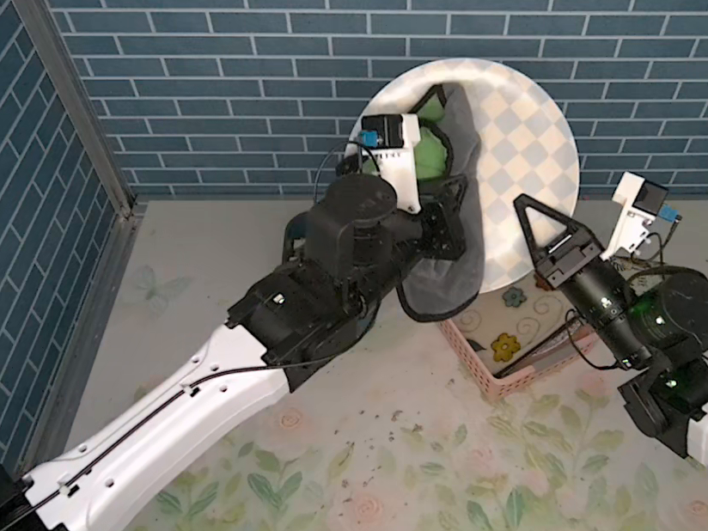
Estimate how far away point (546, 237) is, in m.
0.666
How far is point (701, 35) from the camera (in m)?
1.002
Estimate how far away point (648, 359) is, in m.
0.603
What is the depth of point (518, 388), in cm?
95.7
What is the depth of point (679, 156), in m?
1.195
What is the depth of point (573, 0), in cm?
95.7
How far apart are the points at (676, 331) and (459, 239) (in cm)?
20.3
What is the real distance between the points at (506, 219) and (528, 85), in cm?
14.2
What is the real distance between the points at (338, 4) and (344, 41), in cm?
6.2
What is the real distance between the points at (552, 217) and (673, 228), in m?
0.116
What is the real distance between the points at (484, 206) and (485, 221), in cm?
1.6
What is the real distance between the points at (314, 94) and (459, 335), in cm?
48.4
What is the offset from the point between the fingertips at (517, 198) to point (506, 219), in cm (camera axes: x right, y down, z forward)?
-1.1, 2.1, 0.5
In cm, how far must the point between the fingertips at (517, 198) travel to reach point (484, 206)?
3.6
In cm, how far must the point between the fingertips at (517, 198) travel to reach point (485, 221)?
4.1
